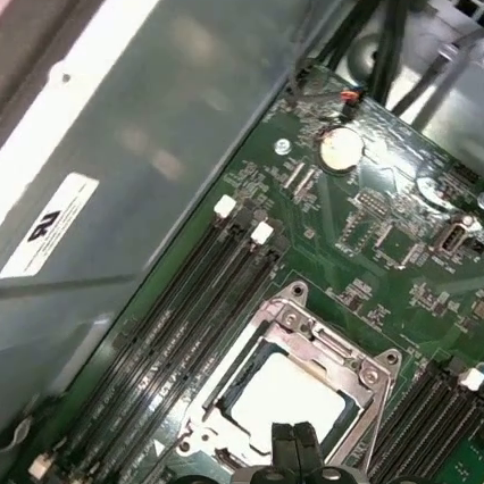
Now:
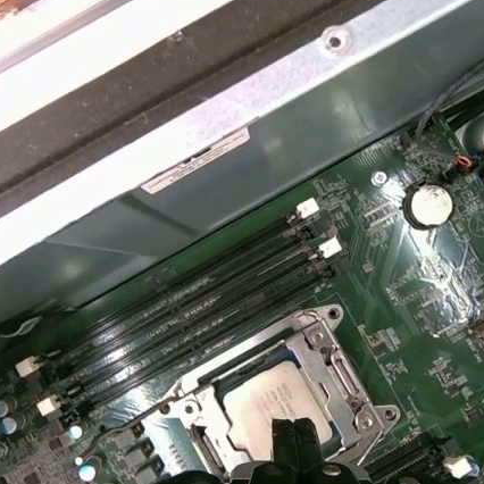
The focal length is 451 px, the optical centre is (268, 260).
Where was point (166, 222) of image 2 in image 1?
[84, 285]
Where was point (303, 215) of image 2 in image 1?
[224, 214]
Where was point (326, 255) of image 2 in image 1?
[261, 241]
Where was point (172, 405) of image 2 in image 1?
[188, 440]
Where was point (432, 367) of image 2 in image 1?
[411, 297]
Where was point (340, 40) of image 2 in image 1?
[70, 74]
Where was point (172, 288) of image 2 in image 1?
[139, 334]
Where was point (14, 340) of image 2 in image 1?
[18, 448]
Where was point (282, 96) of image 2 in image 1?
[41, 151]
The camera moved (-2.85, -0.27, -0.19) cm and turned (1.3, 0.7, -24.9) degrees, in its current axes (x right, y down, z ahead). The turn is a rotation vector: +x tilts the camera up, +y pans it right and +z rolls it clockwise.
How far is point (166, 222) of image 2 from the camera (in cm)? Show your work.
Match in image 1: (84, 285)
Lens distortion: small
With the camera's turn undone = (84, 285) rotated by (-1.3, -0.7, 24.9) degrees = (82, 214)
Disparity in x = 82 - 166 = -84 px
Pixels from centre = 82 - 268 = -186 px
Depth = (focal length * move right - pixels from centre * move ahead) / disparity = (451 * (-2.85) - (-186) * (-0.19)) / (-84) = (-1285.35 - 35.34) / (-84) = -1320.69 / (-84) = 15.7 cm
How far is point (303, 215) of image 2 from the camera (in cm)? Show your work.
Match in image 1: (224, 214)
Lens distortion: small
With the camera's turn undone = (224, 214) rotated by (-1.3, -0.7, 24.9) degrees = (240, 209)
Disparity in x = 240 - 303 = -63 px
Pixels from centre = 240 - 268 = -28 px
Depth = (focal length * move right - pixels from centre * move ahead) / disparity = (451 * (-2.85) - (-28) * (-0.19)) / (-63) = (-1285.35 - 5.32) / (-63) = -1290.67 / (-63) = 20.5 cm
